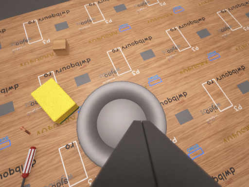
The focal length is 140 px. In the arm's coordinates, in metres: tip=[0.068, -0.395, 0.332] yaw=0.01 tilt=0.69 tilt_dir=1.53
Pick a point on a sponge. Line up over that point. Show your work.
Sponge: pixel (55, 101)
Going straight down, the gripper lands at: (126, 140)
Offset right in the image ≈ -0.169 m
Offset up in the image ≈ 0.079 m
Image right, in the arm's axes = (cos(yaw), sin(yaw)) = (cos(0.01), sin(0.01)) = (1.000, 0.010)
Image up, in the arm's axes = (-sin(yaw), cos(yaw)) = (-0.010, 1.000)
Move = offset right × image right + offset up × image up = -0.169 × (1.000, 0.010) + 0.079 × (-0.010, 1.000) = (-0.170, 0.077) m
Goal = tip + move = (0.068, -0.395) + (-0.170, 0.077) = (-0.102, -0.318) m
Length of the move = √((-0.170)² + 0.077²) = 0.187 m
Already lined up (within 0.02 m)? 0.187 ≥ 0.02, so no
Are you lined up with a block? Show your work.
Block: pixel (60, 47)
Going straight down, the gripper lands at: (126, 140)
Offset right in the image ≈ -0.185 m
Offset up in the image ≈ 0.233 m
Image right, in the arm's axes = (cos(yaw), sin(yaw)) = (cos(0.01), sin(0.01)) = (1.000, 0.010)
Image up, in the arm's axes = (-sin(yaw), cos(yaw)) = (-0.010, 1.000)
Move = offset right × image right + offset up × image up = -0.185 × (1.000, 0.010) + 0.233 × (-0.010, 1.000) = (-0.187, 0.231) m
Goal = tip + move = (0.068, -0.395) + (-0.187, 0.231) = (-0.119, -0.164) m
Length of the move = √((-0.187)² + 0.231²) = 0.297 m
Lined up (within 0.02 m)? 0.297 ≥ 0.02, so no
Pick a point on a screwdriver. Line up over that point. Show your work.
Screwdriver: pixel (28, 164)
Going straight down, the gripper lands at: (126, 140)
Offset right in the image ≈ -0.213 m
Offset up in the image ≈ -0.056 m
Image right, in the arm's axes = (cos(yaw), sin(yaw)) = (cos(0.01), sin(0.01)) = (1.000, 0.010)
Image up, in the arm's axes = (-sin(yaw), cos(yaw)) = (-0.010, 1.000)
Move = offset right × image right + offset up × image up = -0.213 × (1.000, 0.010) + (-0.056) × (-0.010, 1.000) = (-0.212, -0.058) m
Goal = tip + move = (0.068, -0.395) + (-0.212, -0.058) = (-0.144, -0.453) m
Length of the move = √((-0.212)² + (-0.058)²) = 0.220 m
Already lined up (within 0.02 m)? 0.220 ≥ 0.02, so no
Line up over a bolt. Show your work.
Bolt: pixel (24, 130)
Going straight down, the gripper lands at: (126, 140)
Offset right in the image ≈ -0.242 m
Offset up in the image ≈ 0.015 m
Image right, in the arm's axes = (cos(yaw), sin(yaw)) = (cos(0.01), sin(0.01)) = (1.000, 0.010)
Image up, in the arm's axes = (-sin(yaw), cos(yaw)) = (-0.010, 1.000)
Move = offset right × image right + offset up × image up = -0.242 × (1.000, 0.010) + 0.015 × (-0.010, 1.000) = (-0.242, 0.013) m
Goal = tip + move = (0.068, -0.395) + (-0.242, 0.013) = (-0.174, -0.382) m
Length of the move = √((-0.242)² + 0.013²) = 0.242 m
Already lined up (within 0.02 m)? 0.242 ≥ 0.02, so no
